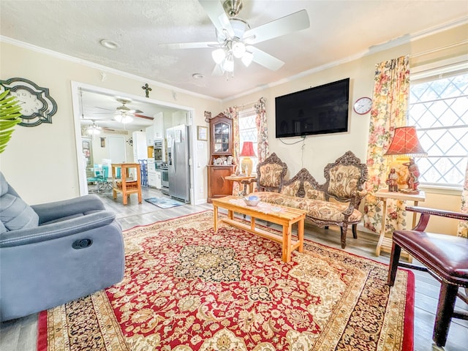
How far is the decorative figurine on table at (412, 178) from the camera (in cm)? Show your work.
Opposite edges: (410, 158), (415, 193)
Actual span ≈ 39.9 cm
Apparent span = sqrt((415 - 410)^2 + (193 - 158)^2) = 35 px
Focal length ≈ 180 px
Depth = focal length * actual span / apparent span = 180 * 39.9 / 35 = 205.2 cm
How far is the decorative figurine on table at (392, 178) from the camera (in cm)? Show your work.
Opposite edges: (392, 168), (392, 191)
Actual span ≈ 27.8 cm
Apparent span = 191 - 168 = 23 px
Depth = focal length * actual span / apparent span = 180 * 27.8 / 23 = 217.6 cm
